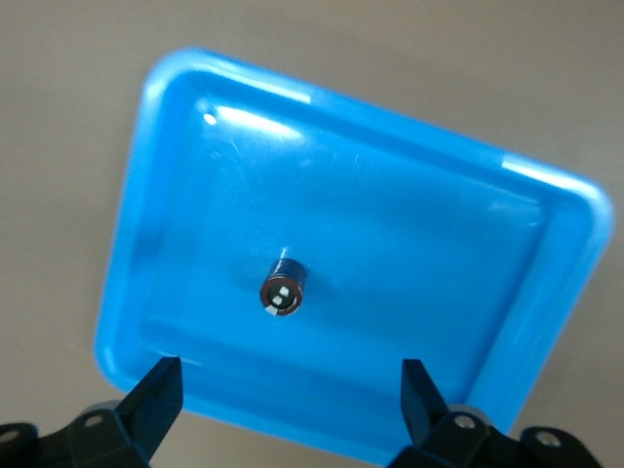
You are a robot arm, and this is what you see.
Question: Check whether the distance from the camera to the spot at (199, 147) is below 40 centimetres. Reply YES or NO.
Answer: YES

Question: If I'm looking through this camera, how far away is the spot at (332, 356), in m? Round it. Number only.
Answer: 0.32

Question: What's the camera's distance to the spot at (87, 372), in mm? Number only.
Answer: 327

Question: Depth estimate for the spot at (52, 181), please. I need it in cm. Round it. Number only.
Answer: 29

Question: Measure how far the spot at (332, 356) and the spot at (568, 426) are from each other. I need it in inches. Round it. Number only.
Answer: 9

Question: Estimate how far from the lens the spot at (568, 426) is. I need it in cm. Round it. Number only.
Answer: 34

